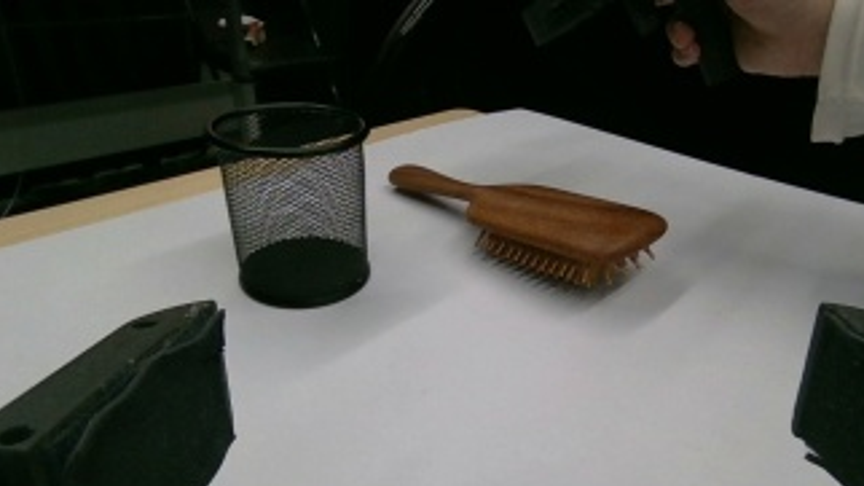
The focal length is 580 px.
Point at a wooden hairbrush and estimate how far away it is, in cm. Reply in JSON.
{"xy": [564, 234], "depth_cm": 36.7}
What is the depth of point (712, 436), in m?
0.29
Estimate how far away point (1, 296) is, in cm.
34.2
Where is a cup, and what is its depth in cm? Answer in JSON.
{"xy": [264, 167], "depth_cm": 30.0}
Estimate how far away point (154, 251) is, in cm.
39.8
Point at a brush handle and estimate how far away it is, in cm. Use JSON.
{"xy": [417, 181], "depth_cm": 47.6}
